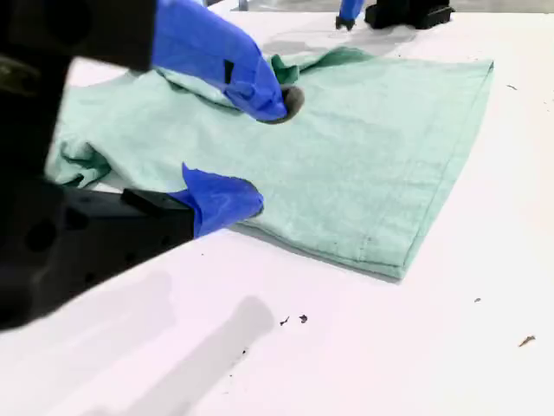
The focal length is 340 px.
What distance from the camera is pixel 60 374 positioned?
197 millimetres

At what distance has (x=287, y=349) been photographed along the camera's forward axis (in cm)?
19.3

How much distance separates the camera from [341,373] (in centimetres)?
18.0

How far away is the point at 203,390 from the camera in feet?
0.595

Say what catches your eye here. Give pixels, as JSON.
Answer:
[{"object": "shirt", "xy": [363, 138]}]

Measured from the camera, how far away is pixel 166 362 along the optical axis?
7.70 inches

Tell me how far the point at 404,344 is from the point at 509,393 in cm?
5.1

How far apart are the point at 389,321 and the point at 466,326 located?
42 mm

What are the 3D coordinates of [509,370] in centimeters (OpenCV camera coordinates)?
(11.7, 8.0, 17.1)

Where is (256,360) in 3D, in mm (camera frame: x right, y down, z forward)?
(-13, 83, 191)

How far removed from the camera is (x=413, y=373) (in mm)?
176

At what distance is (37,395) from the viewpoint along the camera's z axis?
19.0 cm

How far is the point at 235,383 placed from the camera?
0.182 m

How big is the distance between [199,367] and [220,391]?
0.019 m

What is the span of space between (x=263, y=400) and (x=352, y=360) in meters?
0.052
